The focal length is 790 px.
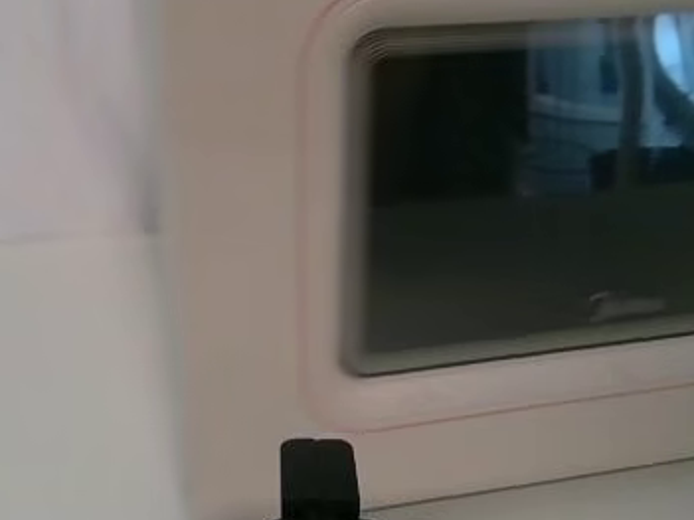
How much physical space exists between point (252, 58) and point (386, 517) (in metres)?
0.195

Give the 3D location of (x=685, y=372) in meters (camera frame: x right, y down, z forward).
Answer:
(0.133, 0.044, 0.330)

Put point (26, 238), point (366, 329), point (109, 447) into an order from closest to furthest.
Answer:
point (366, 329)
point (109, 447)
point (26, 238)

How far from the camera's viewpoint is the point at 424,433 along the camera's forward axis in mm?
307

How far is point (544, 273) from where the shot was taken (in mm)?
294

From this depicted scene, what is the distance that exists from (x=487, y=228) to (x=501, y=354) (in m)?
0.054

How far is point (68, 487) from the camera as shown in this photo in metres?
0.347

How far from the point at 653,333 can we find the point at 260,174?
17.5cm

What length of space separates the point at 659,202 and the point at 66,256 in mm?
394

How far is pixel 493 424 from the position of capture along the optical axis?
314mm

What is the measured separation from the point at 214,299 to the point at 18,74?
0.334 m

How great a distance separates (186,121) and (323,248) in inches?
2.48

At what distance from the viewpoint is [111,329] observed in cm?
46.1

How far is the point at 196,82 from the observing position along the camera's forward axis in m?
0.218

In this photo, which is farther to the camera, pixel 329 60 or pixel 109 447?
pixel 109 447

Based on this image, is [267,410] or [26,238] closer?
[267,410]

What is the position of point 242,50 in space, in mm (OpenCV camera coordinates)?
(-30, -60, 217)

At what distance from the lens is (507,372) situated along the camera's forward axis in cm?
30.5

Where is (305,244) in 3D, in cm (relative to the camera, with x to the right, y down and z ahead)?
(-1.4, -0.5, 25.4)

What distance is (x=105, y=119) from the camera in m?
0.534

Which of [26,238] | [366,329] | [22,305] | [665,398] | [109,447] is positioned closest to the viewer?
[366,329]

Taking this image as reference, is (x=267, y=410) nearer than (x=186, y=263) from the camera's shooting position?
No

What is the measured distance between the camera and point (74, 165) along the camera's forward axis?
54.4 cm
